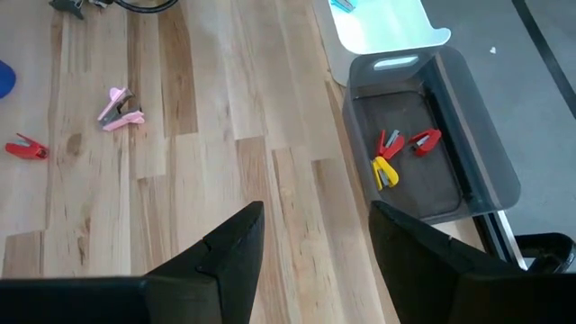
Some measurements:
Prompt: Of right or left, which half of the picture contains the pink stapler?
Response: left

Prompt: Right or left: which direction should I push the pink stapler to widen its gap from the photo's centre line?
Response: left

